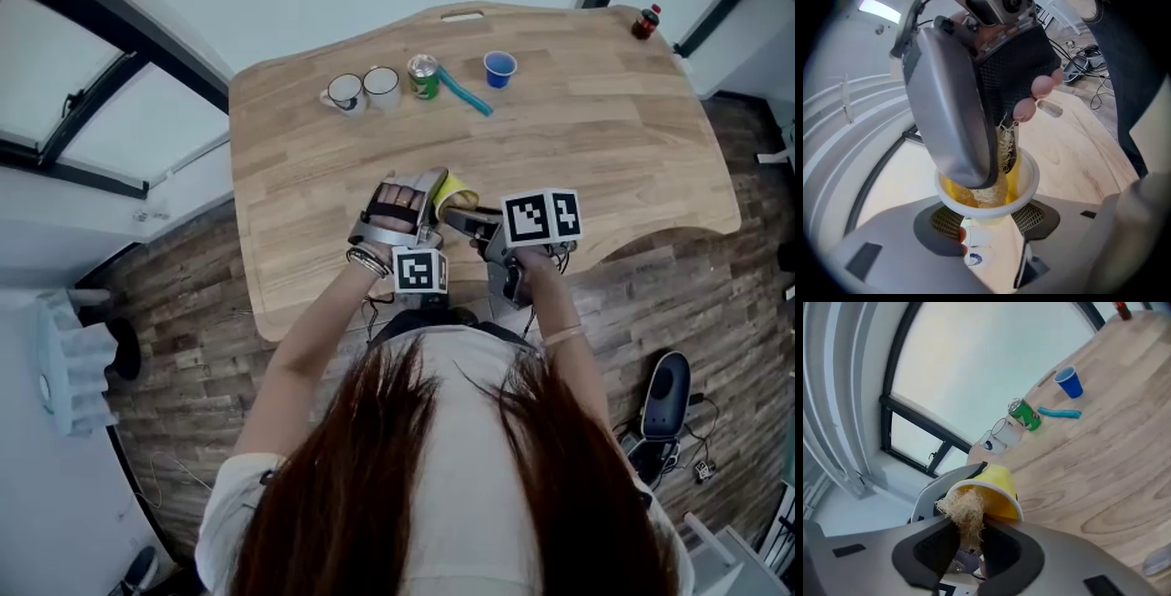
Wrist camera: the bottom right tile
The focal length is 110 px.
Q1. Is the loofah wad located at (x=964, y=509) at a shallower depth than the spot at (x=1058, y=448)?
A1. Yep.

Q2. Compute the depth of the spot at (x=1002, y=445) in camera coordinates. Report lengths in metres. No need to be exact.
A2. 0.45 m.

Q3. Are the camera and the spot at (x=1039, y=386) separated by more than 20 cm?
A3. Yep.

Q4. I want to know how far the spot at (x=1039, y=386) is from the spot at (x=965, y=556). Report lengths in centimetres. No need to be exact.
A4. 66 cm.

